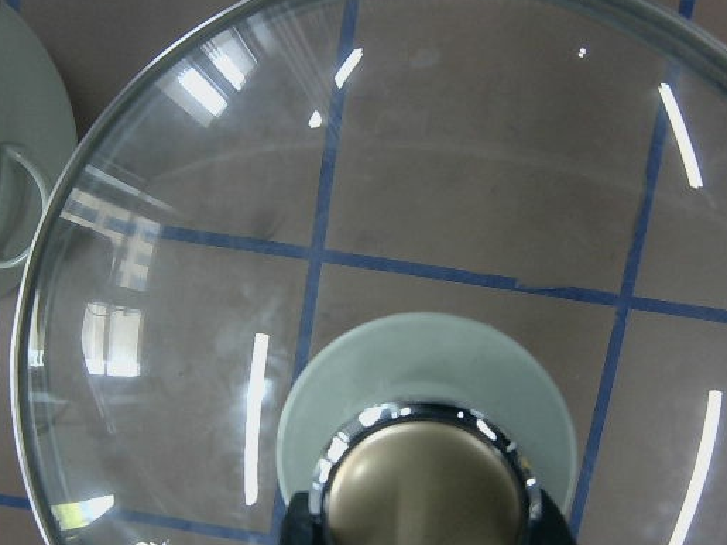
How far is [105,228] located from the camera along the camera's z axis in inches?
7.96

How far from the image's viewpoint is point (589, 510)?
0.51 metres

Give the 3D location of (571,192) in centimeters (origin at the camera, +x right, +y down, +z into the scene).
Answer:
(15.1, -5.8, 47.3)

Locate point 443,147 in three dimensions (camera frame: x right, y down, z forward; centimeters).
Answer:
(5.3, -8.3, 43.4)

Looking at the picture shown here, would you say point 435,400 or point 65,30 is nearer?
point 435,400

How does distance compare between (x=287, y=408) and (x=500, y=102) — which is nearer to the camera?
(x=287, y=408)

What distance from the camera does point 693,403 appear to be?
0.50m

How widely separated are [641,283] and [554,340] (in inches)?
3.06

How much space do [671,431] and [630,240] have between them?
6.08 inches

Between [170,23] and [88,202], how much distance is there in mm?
327

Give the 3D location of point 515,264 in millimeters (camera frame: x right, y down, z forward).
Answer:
(114, -6, 488)

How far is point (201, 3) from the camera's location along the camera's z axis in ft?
1.54

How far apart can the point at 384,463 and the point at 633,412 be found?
0.43 meters

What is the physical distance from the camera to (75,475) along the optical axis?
0.20 meters

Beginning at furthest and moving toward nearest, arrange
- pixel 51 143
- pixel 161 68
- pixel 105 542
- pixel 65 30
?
pixel 65 30 → pixel 51 143 → pixel 105 542 → pixel 161 68

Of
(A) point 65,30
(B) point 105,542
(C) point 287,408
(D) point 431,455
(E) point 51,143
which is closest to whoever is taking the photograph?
(D) point 431,455

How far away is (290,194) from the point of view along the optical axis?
0.46 metres

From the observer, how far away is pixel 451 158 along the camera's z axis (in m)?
0.46

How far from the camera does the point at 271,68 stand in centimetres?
20.2

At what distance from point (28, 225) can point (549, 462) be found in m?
0.37

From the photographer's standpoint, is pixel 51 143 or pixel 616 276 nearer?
pixel 51 143

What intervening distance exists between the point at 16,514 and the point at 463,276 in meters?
0.41

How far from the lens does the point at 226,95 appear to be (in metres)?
0.20
